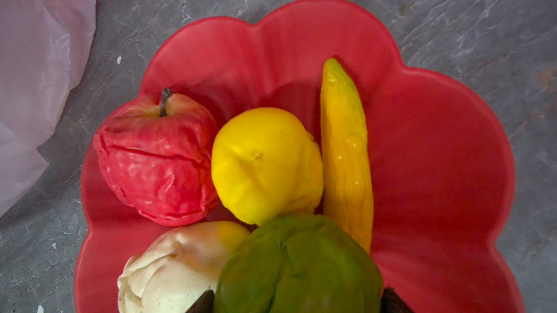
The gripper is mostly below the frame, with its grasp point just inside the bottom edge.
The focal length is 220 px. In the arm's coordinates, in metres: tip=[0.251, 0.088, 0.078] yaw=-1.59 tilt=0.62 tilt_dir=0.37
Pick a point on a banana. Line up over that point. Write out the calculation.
Banana: pixel (346, 150)
Spot straight below the gripper: (293, 304)
Gap right in the image ≈ 0.023 m
Gap up in the image ≈ 0.067 m
Image right, in the arm's axes = (cos(yaw), sin(yaw)) = (cos(-1.59), sin(-1.59)) = (-0.019, -1.000)
Image up, in the arm's axes = (-sin(yaw), cos(yaw)) = (1.000, -0.019)
Move = gap right · image right + gap up · image up = 0.023 · (-0.019, -1.000) + 0.067 · (1.000, -0.019) = (0.067, -0.024) m
Goal = tip + move = (0.251, 0.088) + (0.067, -0.024) = (0.318, 0.064) m
Distance to move = √(0.067² + (-0.024)²) = 0.071 m
Lined up to begin with (within 0.02 m)? 0.071 ≥ 0.02, so no
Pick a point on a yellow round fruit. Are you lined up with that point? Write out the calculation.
Yellow round fruit: pixel (264, 165)
Spot straight below the gripper: (293, 304)
Gap right in the image ≈ -0.015 m
Gap up in the image ≈ 0.058 m
Image right, in the arm's axes = (cos(yaw), sin(yaw)) = (cos(-1.59), sin(-1.59)) = (-0.019, -1.000)
Image up, in the arm's axes = (-sin(yaw), cos(yaw)) = (1.000, -0.019)
Move = gap right · image right + gap up · image up = -0.015 · (-0.019, -1.000) + 0.058 · (1.000, -0.019) = (0.058, 0.014) m
Goal = tip + move = (0.251, 0.088) + (0.058, 0.014) = (0.309, 0.102) m
Distance to move = √(0.058² + 0.014²) = 0.060 m
Lined up (within 0.02 m)? 0.060 ≥ 0.02, so no
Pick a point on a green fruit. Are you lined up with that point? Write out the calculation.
Green fruit: pixel (295, 253)
Spot straight below the gripper: (293, 304)
Gap right in the image ≈ 0.006 m
Gap up in the image ≈ 0.023 m
Image right, in the arm's axes = (cos(yaw), sin(yaw)) = (cos(-1.59), sin(-1.59)) = (-0.019, -1.000)
Image up, in the arm's axes = (-sin(yaw), cos(yaw)) = (1.000, -0.019)
Move = gap right · image right + gap up · image up = 0.006 · (-0.019, -1.000) + 0.023 · (1.000, -0.019) = (0.023, -0.006) m
Goal = tip + move = (0.251, 0.088) + (0.023, -0.006) = (0.274, 0.082) m
Distance to move = √(0.023² + (-0.006)²) = 0.024 m
Lined up (within 0.02 m)? 0.024 ≥ 0.02, so no
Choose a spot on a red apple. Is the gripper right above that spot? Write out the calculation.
Red apple: pixel (156, 158)
Spot straight below the gripper: (293, 304)
Gap right in the image ≈ -0.067 m
Gap up in the image ≈ 0.061 m
Image right, in the arm's axes = (cos(yaw), sin(yaw)) = (cos(-1.59), sin(-1.59)) = (-0.019, -1.000)
Image up, in the arm's axes = (-sin(yaw), cos(yaw)) = (1.000, -0.019)
Move = gap right · image right + gap up · image up = -0.067 · (-0.019, -1.000) + 0.061 · (1.000, -0.019) = (0.062, 0.066) m
Goal = tip + move = (0.251, 0.088) + (0.062, 0.066) = (0.313, 0.154) m
Distance to move = √(0.062² + 0.066²) = 0.091 m
Lined up (within 0.02 m)? 0.091 ≥ 0.02, so no
